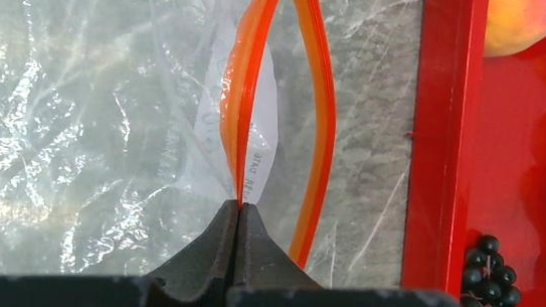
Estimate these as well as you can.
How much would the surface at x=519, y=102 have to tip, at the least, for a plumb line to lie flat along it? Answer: 90 deg.
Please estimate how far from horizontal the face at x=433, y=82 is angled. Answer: 82 deg.
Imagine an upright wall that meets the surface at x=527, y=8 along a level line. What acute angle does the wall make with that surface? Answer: 78 deg.
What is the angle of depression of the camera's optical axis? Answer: 72 deg.
